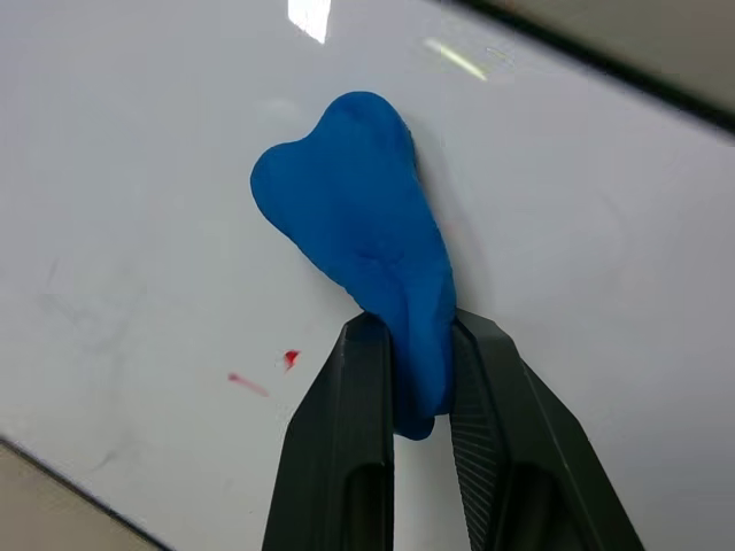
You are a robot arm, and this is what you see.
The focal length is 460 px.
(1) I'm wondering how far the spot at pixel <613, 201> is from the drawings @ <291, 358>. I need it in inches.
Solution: About 3.5 in.
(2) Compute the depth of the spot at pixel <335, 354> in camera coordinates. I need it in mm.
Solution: 74 mm.
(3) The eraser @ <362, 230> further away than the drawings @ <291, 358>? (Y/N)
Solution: N
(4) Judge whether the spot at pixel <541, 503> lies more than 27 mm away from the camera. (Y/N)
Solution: Y
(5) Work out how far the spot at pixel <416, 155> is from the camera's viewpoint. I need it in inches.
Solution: That's 4.2 in.
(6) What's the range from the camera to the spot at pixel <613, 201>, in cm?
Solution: I'd estimate 9.8 cm.
